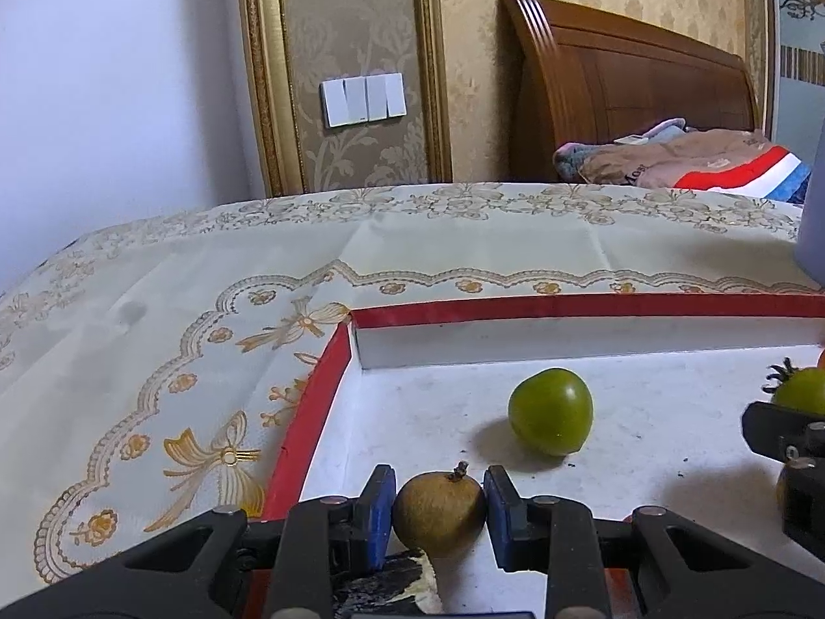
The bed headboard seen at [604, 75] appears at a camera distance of 1112 millimeters.
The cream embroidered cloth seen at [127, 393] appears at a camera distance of 247 millimeters.
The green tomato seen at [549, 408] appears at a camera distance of 181 millimeters.
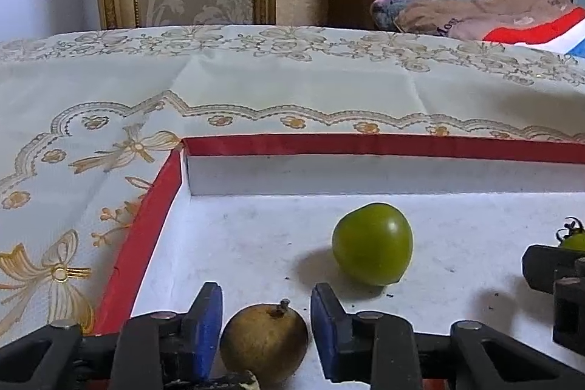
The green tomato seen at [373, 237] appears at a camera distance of 177 millimeters.
